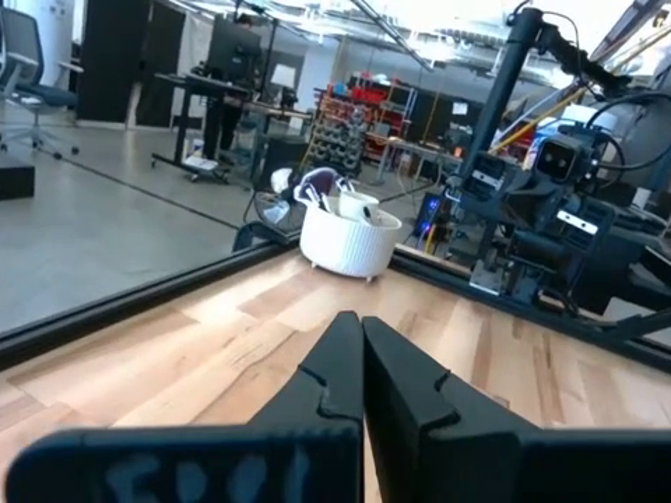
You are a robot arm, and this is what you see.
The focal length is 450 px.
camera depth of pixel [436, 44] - 361 centimeters
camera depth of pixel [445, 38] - 359 centimeters
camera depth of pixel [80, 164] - 302 centimeters
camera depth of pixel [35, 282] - 175 centimeters
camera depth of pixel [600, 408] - 42 centimeters
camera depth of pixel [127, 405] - 29 centimeters
